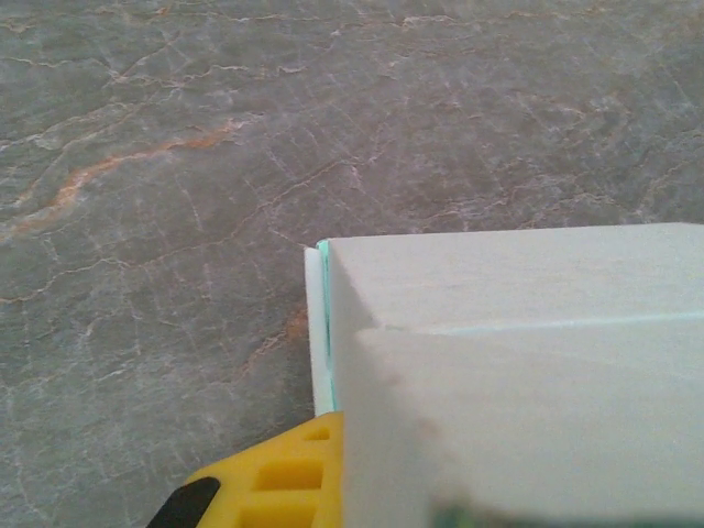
Measured in 3D, the distance from pixel (118, 399) to pixel (113, 52) is 6.7 in.
Behind pixel (118, 399), at a greater camera distance, sits pixel (600, 64), by 5.6 in.
The depth at pixel (332, 425) is 3.4 in.
For pixel (113, 52) versus pixel (116, 329), closer to the camera is pixel (116, 329).
Pixel (86, 308) appears at a camera distance of 6.5 in.
